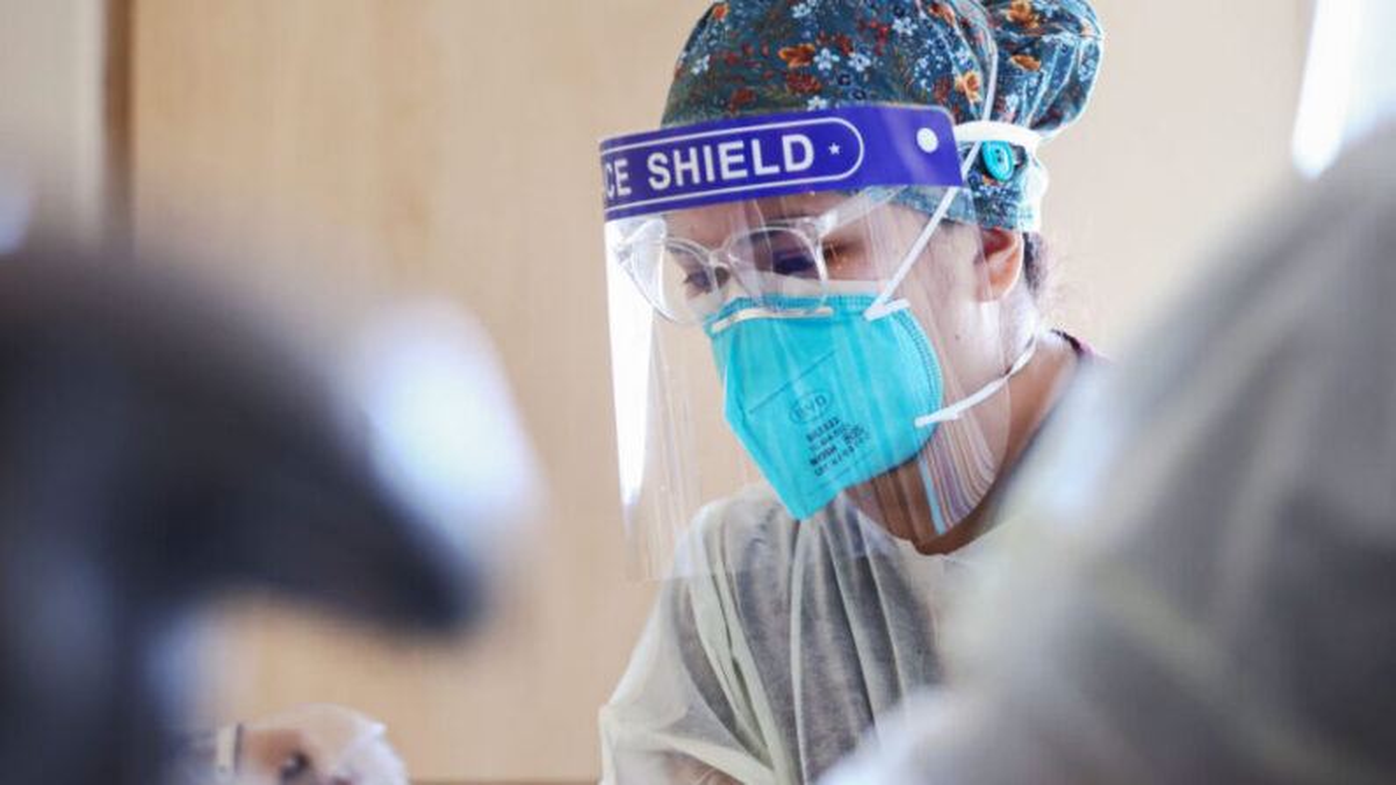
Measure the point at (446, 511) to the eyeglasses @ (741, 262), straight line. 52.1 centimeters
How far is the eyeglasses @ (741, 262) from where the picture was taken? 110.9 centimeters
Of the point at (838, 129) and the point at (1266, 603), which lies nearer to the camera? the point at (1266, 603)
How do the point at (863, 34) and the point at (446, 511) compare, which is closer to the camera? the point at (446, 511)
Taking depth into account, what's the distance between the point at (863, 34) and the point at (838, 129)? 5.4 centimeters
